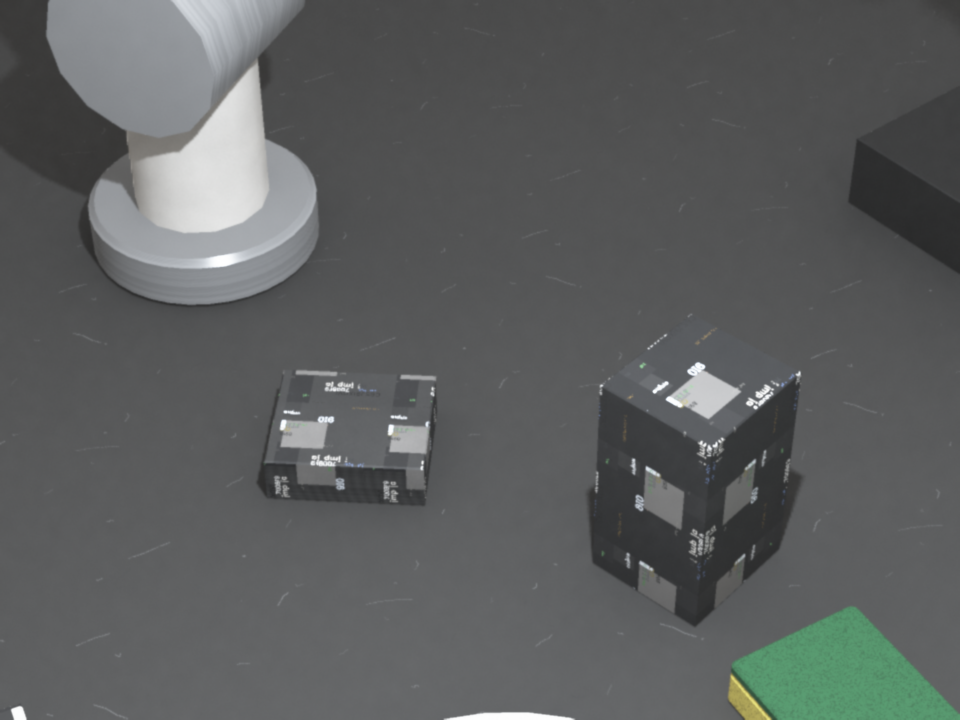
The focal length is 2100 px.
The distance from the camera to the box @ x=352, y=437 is 111 centimetres.
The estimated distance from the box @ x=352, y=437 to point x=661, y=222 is 29 centimetres.
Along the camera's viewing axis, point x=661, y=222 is 130 centimetres out.
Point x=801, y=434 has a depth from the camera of 115 centimetres.
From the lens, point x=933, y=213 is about 125 centimetres away.
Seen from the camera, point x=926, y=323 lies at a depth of 123 centimetres.
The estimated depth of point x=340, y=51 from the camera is 145 centimetres.
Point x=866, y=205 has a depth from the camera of 130 centimetres.
